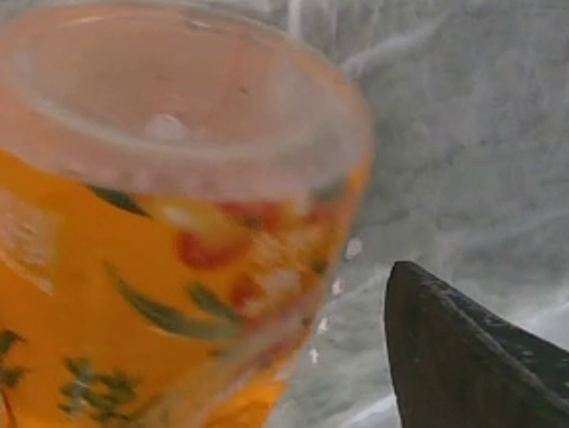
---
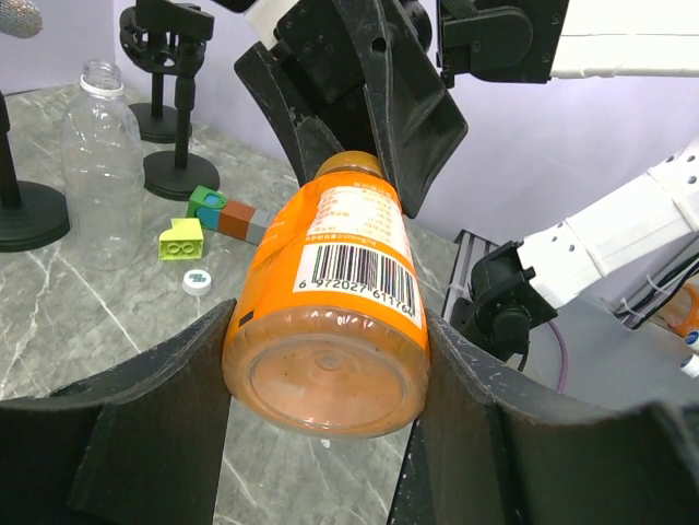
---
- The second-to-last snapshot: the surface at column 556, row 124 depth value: 151 millimeters.
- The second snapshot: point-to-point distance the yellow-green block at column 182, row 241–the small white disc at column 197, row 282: 55 millimeters.
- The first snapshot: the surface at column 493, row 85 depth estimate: 148 millimeters.
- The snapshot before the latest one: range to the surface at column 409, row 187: 158 millimeters.
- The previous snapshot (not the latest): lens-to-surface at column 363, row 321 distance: 173 millimeters.
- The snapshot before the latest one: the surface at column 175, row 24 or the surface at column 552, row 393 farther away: The surface at column 175, row 24.
